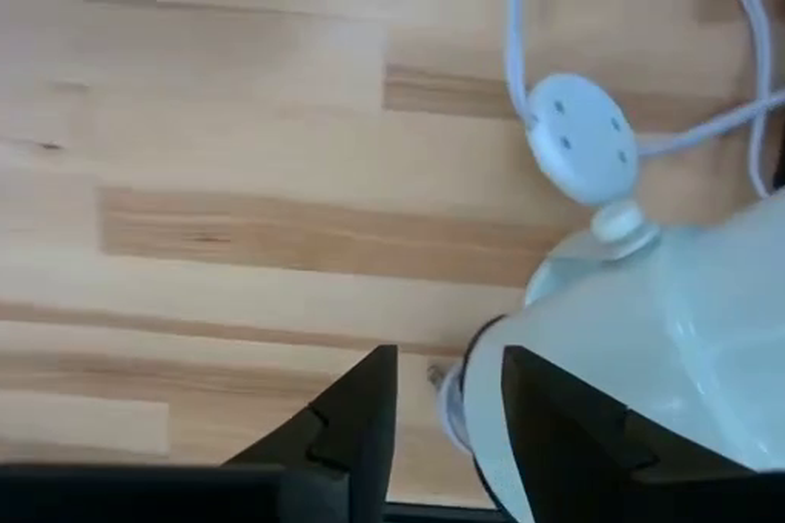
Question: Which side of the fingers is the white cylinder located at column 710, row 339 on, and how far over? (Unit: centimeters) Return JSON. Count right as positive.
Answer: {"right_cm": 7.3}

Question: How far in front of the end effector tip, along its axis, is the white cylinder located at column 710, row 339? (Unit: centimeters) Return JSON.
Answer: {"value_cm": 2.4}

